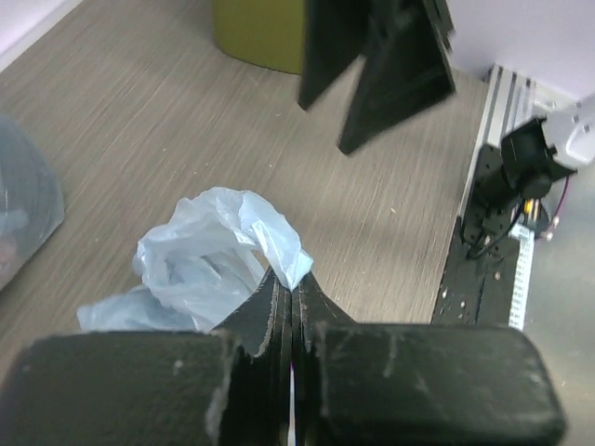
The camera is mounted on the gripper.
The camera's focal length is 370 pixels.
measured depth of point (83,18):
589 mm
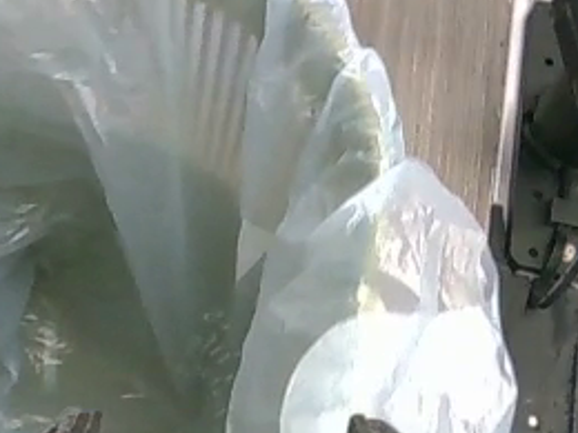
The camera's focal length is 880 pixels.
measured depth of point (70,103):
277 mm
